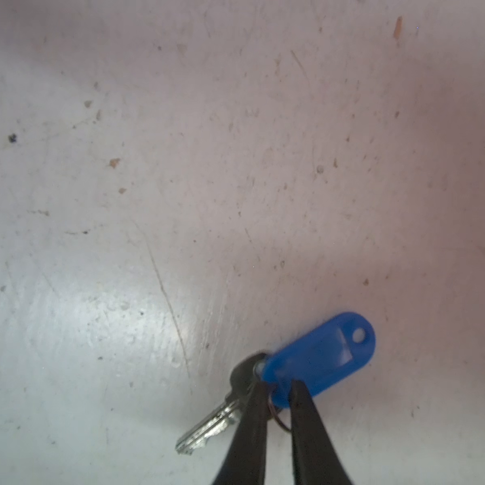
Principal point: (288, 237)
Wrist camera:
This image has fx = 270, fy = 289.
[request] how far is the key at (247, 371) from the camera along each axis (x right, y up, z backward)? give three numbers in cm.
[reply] (-1.1, -4.8, -10.7)
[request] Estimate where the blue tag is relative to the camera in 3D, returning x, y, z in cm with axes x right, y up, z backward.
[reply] (2.3, -4.1, -10.7)
